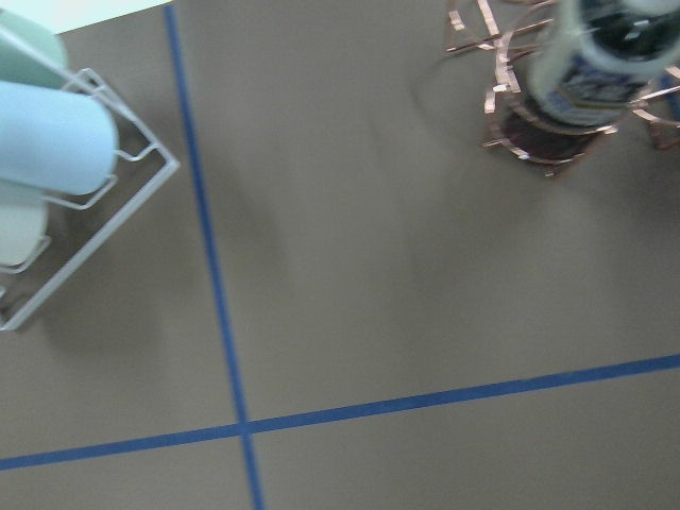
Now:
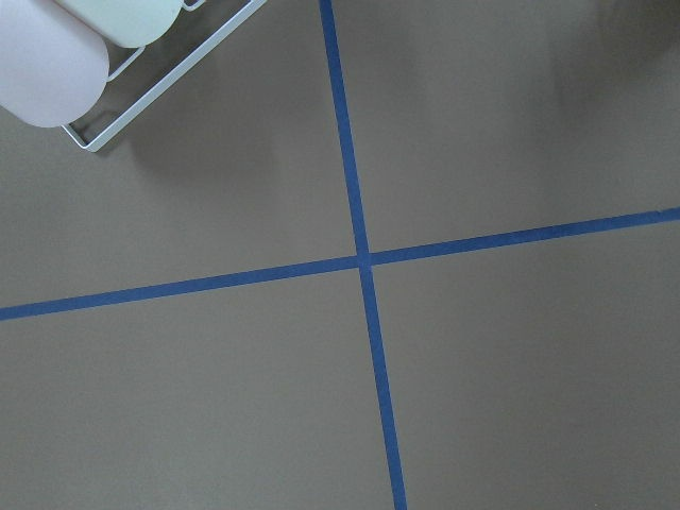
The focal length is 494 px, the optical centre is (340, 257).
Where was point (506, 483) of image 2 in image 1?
out of view
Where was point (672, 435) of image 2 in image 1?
out of view
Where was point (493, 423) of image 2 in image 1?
out of view
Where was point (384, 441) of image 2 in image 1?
out of view
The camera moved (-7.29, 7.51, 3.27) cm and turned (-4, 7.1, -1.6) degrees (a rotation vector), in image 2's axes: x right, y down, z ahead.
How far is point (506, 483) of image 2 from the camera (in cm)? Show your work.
Match in image 1: out of view, so can't triangulate
Estimated depth ≈ 39.0 cm
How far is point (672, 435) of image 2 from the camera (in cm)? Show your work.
Match in image 1: out of view, so can't triangulate
Estimated depth ≈ 38.5 cm
